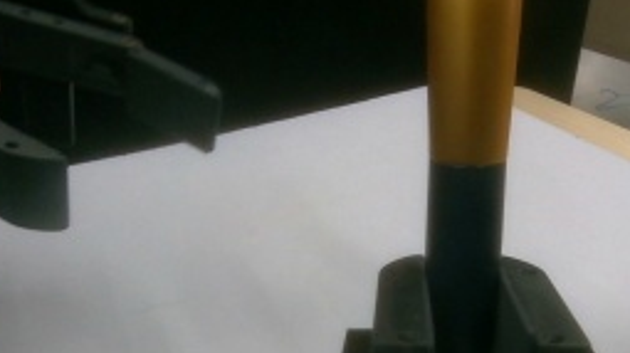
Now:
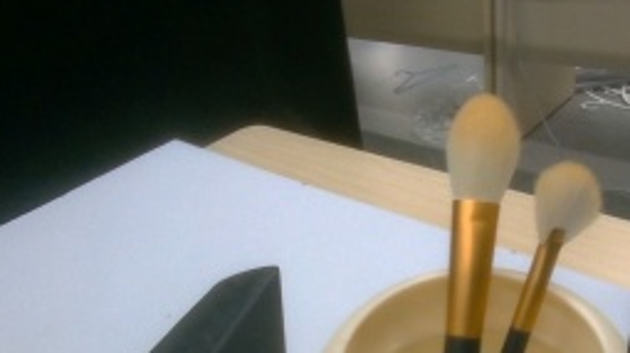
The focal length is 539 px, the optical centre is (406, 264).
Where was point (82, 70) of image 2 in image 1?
[370, 14]
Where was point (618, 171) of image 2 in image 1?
out of view
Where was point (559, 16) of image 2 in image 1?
out of view
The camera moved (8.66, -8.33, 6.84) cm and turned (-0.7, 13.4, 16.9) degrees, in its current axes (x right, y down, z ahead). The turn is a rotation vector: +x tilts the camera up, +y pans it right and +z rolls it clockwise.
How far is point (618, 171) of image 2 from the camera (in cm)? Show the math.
In image 1: out of view, so can't triangulate
Depth by eye ≈ 165.2 cm
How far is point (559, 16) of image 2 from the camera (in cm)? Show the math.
In image 1: out of view, so can't triangulate
Depth by eye ≈ 140.4 cm
